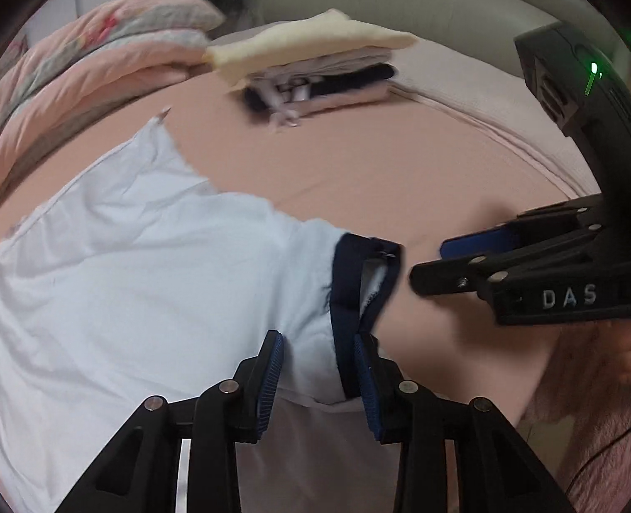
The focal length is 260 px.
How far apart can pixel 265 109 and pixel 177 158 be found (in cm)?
11.5

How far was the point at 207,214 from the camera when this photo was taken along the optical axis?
6.84 inches

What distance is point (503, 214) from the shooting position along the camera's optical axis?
203 millimetres

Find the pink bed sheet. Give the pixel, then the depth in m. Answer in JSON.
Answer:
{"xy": [404, 167], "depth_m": 0.231}

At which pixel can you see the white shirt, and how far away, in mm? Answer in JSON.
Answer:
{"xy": [134, 258], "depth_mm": 156}

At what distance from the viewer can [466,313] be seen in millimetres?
145

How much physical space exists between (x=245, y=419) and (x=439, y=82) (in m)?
0.51

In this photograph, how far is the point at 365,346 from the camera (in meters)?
0.10

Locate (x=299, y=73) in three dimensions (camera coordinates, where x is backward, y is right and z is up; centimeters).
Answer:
(-23.5, -1.8, 20.6)

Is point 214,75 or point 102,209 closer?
point 102,209

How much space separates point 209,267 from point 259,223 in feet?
0.14

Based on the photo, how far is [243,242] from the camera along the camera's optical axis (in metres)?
0.16

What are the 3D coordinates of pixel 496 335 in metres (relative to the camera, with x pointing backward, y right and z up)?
(-0.135, 0.122, -0.051)

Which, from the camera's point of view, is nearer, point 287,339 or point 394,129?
point 287,339

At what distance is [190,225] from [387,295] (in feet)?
0.47

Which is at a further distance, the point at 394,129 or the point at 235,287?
the point at 394,129

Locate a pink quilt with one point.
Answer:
(92, 59)

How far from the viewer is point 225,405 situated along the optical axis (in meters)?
0.06

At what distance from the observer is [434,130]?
0.957ft

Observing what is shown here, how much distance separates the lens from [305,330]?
0.387ft
